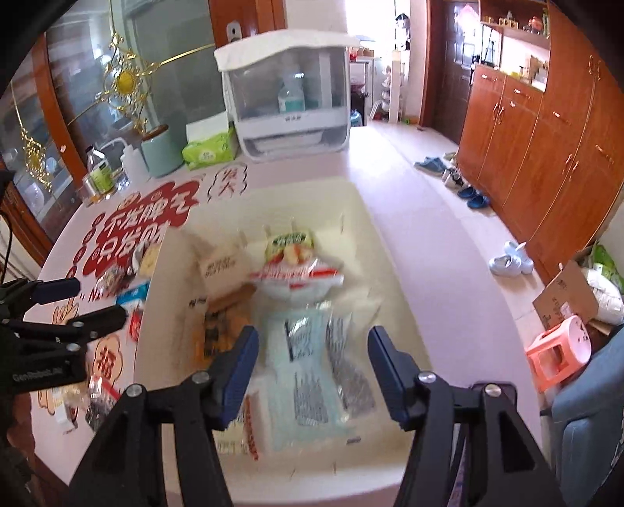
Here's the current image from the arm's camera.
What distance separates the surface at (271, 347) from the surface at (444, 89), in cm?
around 324.2 centimetres
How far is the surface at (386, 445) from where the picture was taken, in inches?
around 6.5 inches
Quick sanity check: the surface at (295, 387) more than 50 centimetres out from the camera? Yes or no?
no
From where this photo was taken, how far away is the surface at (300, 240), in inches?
around 12.4 inches
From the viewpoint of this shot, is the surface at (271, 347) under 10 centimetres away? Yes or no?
no
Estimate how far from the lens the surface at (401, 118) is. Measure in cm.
around 253.5 centimetres
